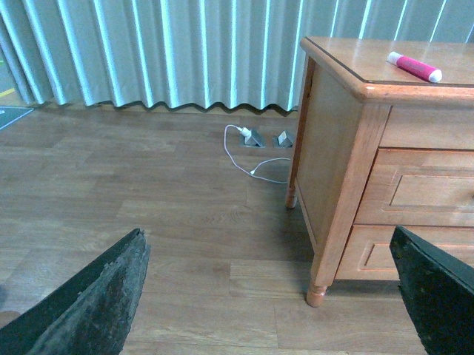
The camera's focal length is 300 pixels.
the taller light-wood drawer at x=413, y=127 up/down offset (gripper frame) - down by 7 cm
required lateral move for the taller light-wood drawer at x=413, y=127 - right
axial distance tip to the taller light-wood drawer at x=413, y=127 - 32 cm
